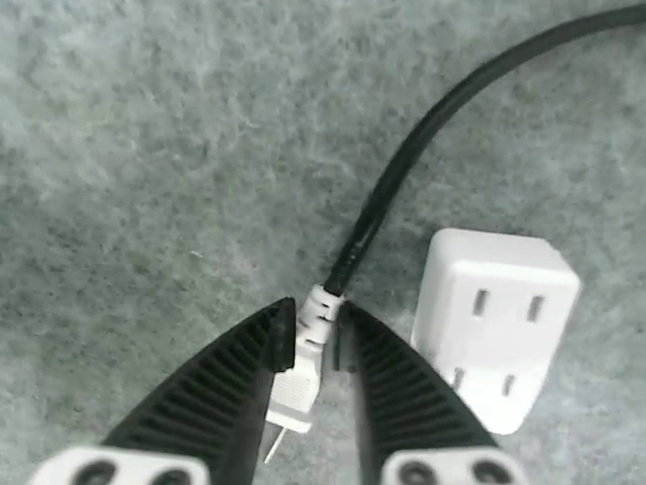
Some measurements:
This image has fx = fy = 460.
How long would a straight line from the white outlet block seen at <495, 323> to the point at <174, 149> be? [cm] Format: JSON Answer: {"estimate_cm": 9.0}
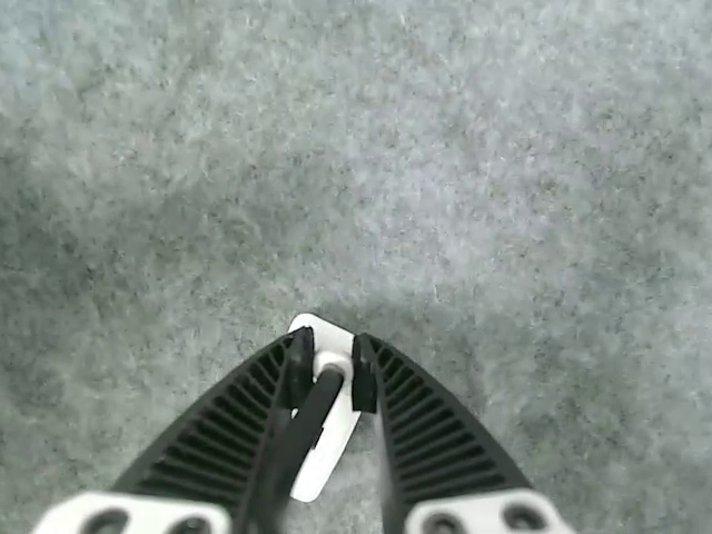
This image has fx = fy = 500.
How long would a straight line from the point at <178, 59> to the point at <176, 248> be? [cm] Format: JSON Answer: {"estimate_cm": 6.6}
